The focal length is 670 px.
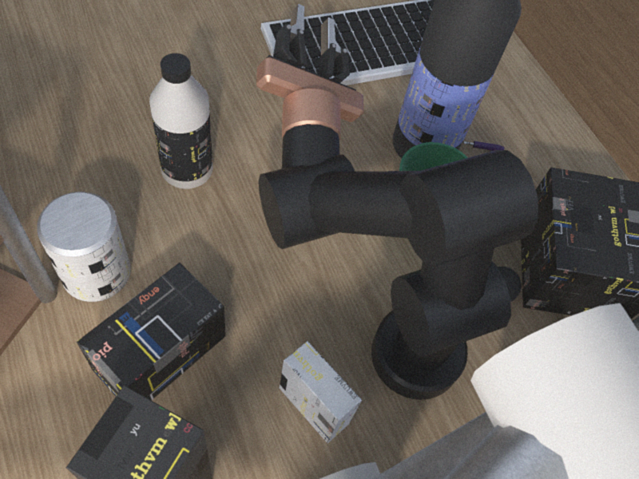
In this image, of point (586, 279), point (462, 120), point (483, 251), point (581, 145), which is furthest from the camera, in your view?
point (581, 145)

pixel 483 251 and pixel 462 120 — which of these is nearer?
pixel 483 251

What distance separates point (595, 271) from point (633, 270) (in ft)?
0.137

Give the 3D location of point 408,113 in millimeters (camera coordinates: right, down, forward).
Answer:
(108, -152, 807)

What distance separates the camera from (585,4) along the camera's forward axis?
2.235 metres

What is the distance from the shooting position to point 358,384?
0.708 metres

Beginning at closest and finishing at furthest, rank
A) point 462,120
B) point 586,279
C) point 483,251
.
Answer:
point 483,251
point 586,279
point 462,120

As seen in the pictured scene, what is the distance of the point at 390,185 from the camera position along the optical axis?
21.86 inches

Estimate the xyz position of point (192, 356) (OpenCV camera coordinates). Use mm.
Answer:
(-129, 119, 681)

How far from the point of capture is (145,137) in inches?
33.14

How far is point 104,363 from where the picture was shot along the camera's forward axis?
1.999ft

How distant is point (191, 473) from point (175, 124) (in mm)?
363

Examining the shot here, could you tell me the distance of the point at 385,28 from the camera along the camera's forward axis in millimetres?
963

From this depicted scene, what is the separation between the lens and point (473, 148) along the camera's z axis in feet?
2.916

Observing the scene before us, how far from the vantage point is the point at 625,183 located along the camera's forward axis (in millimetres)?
758

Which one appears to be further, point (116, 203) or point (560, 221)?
point (116, 203)

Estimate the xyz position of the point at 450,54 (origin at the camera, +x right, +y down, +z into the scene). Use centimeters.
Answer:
(13.6, -19.3, 69.8)

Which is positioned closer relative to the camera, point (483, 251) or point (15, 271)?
point (483, 251)

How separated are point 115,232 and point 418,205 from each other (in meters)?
0.310

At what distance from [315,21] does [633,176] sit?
50.74 inches

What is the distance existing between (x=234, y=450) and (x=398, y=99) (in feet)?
1.690

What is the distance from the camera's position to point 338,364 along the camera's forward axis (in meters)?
0.717

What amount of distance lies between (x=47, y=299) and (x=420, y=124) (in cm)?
46.5
